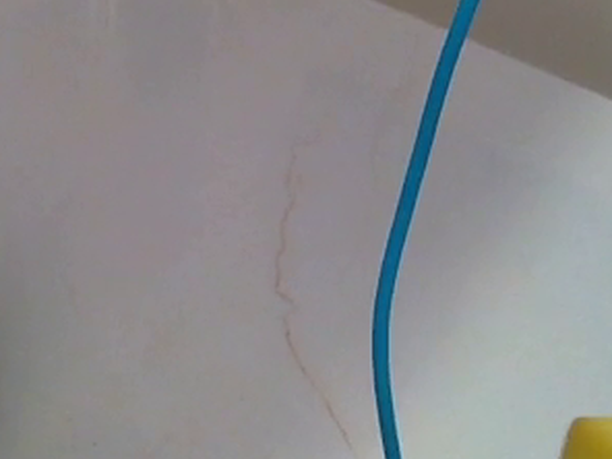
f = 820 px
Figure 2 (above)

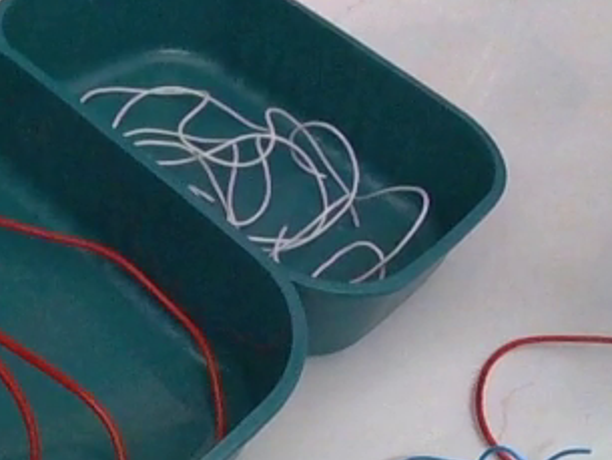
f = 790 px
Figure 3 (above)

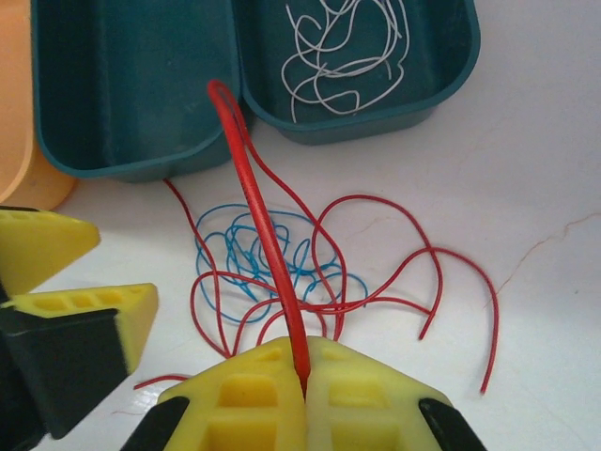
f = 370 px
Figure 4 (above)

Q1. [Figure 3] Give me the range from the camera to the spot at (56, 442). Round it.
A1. roughly 12 inches

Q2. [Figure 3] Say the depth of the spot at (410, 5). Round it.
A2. roughly 24 inches

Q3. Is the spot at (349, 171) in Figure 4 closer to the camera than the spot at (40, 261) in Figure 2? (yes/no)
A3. yes

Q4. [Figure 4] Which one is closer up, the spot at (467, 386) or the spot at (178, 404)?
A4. the spot at (178, 404)

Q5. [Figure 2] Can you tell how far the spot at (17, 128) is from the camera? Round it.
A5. roughly 16 inches

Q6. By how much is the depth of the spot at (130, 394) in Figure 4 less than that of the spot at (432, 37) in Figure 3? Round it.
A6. 11 inches

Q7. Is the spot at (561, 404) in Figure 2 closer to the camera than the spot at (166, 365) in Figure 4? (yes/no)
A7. no

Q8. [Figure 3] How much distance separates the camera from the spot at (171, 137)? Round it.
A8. roughly 17 inches

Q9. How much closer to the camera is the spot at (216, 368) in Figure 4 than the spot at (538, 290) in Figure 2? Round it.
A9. 13 inches

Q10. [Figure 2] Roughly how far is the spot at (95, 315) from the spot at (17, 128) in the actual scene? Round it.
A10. roughly 5 inches

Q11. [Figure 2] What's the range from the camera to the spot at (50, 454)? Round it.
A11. roughly 12 inches

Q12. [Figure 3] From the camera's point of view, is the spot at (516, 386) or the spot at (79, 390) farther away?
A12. the spot at (516, 386)

